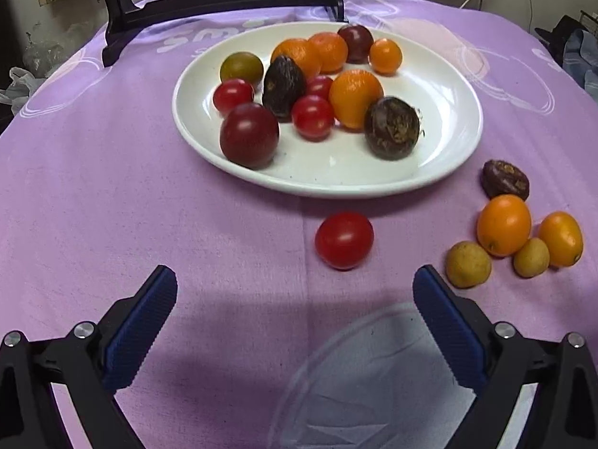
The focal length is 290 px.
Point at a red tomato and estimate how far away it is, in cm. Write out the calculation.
Location: (345, 239)
Opposite edges: (326, 264), (362, 215)
Size in pixels = sqrt((362 - 326)^2 + (264 - 215)^2) = 61 px
Actual size: about 3.2 cm
Depth = focal length * actual size / size in pixels = 290 * 3.2 / 61 = 15.2 cm
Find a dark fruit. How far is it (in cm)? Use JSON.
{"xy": [505, 179], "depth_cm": 17.2}
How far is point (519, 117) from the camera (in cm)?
24.0
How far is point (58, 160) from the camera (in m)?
0.215
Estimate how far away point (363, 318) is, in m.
0.140
